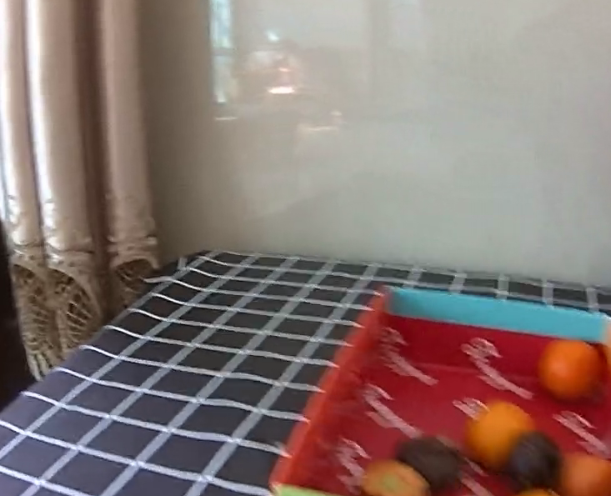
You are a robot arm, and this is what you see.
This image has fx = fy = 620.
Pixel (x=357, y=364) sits 0.364m from the camera.
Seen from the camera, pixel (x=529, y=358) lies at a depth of 0.411m.
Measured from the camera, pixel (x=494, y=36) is 0.598m away.
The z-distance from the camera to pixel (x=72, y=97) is 0.622m.
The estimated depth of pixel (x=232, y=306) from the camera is 0.560m.
